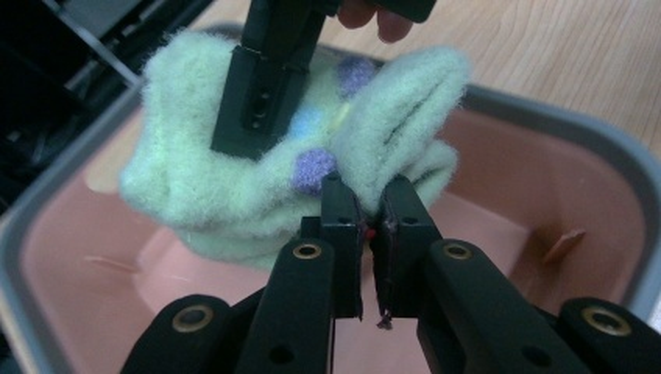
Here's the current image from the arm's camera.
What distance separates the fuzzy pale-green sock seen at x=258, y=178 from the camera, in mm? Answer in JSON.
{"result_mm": 117}

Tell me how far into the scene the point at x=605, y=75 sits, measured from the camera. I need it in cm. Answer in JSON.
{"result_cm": 21.8}

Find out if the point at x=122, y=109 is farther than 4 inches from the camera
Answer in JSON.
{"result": true}

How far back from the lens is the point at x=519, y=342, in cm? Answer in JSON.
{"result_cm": 4.9}

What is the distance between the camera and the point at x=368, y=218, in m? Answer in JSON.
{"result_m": 0.095}

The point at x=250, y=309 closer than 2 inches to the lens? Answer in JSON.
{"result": false}

